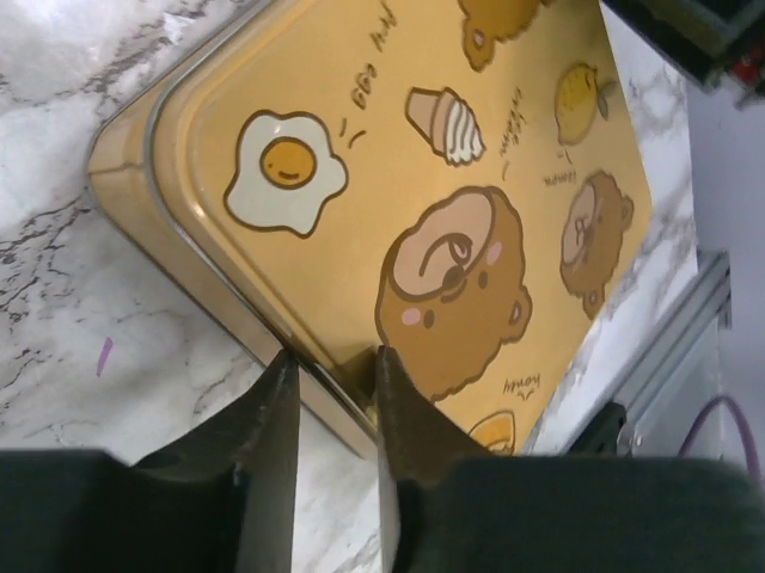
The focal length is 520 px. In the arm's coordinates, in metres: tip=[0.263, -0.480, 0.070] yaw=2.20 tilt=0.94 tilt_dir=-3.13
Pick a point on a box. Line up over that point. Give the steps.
Box: at (371, 172)
Going straight down, the gripper lands at: (338, 358)
Error right in the picture ~ 0.005 m
Error up in the picture ~ 0.052 m
Picture right, in the arm's axes = (cos(yaw), sin(yaw)) = (cos(2.20), sin(2.20)) = (-0.589, 0.808)
Picture up, in the arm's axes = (-sin(yaw), cos(yaw)) = (-0.808, -0.589)
Move = error right * picture right + error up * picture up = 0.005 * (-0.589, 0.808) + 0.052 * (-0.808, -0.589) = (-0.045, -0.027) m
Goal = tip + move = (0.263, -0.480) + (-0.045, -0.027) = (0.218, -0.507) m
Length of the move = sqrt((-0.045)**2 + (-0.027)**2) = 0.052 m
Lined up before the move (within 0.02 m)? 0.052 >= 0.02, so no
